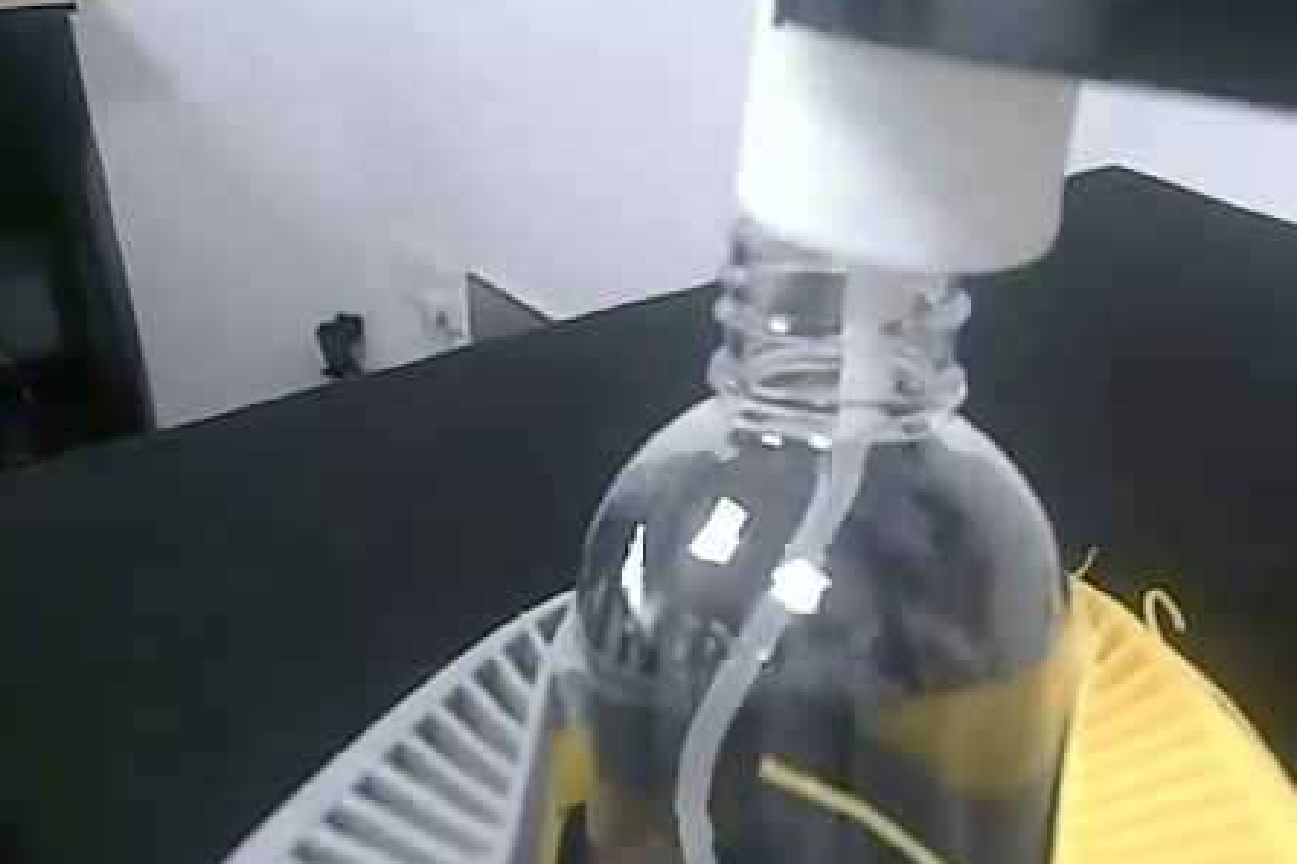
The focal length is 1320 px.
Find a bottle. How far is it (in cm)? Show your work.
Location: (821, 580)
Edges: (585, 674), (1071, 674)
Span in pixels = 1071 - 585 = 486 px
Physical span ≈ 4.0 cm
Depth = focal length * physical span / span in pixels = 1320 * 4.0 / 486 = 10.9 cm
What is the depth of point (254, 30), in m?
1.543
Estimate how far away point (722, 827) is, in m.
0.104
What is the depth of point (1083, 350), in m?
0.598
